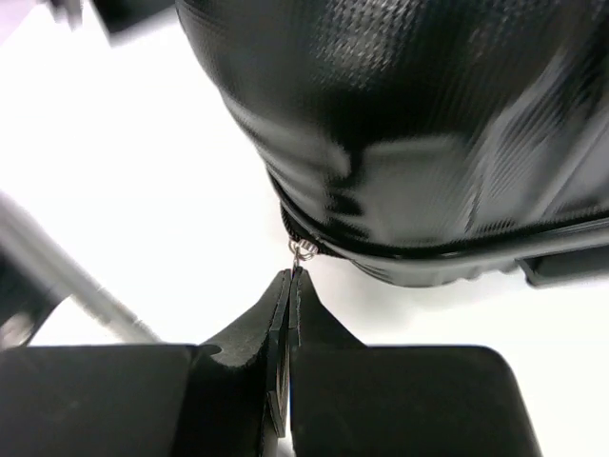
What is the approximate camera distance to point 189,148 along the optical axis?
0.318 meters

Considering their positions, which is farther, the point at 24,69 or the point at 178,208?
the point at 24,69

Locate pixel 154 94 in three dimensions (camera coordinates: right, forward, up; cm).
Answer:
(-14.5, 35.4, 12.2)

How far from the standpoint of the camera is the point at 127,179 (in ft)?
1.074

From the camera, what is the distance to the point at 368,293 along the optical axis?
0.764 ft

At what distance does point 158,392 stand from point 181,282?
0.259m

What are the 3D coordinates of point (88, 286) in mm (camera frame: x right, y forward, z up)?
(-180, 304, -52)

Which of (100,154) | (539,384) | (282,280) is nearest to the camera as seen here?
(282,280)

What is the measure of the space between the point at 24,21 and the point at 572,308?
2.150 feet

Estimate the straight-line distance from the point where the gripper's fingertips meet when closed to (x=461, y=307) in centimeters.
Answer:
11.8

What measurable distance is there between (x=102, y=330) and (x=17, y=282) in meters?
0.114

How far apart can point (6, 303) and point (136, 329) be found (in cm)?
14.4

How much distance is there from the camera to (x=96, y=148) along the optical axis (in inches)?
13.98

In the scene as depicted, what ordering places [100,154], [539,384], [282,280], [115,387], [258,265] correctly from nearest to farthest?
[115,387]
[282,280]
[539,384]
[258,265]
[100,154]

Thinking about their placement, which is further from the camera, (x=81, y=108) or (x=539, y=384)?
(x=81, y=108)

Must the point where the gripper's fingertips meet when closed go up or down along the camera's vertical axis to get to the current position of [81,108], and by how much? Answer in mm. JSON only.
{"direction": "up", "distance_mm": 137}

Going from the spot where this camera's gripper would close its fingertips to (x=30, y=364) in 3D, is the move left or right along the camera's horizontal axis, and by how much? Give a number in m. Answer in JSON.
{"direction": "left", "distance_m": 0.019}

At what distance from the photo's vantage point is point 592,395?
18.1cm

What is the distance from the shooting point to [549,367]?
19.1cm

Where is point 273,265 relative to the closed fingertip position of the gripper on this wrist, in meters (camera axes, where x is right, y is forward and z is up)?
(-0.018, 0.107, -0.009)

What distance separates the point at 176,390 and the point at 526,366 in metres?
0.216

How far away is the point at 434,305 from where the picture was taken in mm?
219

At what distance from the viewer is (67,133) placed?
37.6cm

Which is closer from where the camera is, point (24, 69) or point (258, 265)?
point (258, 265)

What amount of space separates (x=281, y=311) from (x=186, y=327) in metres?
0.187

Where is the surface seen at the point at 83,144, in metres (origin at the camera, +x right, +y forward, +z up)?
(-0.219, 0.363, 0.077)

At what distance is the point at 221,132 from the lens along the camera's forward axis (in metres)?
0.313
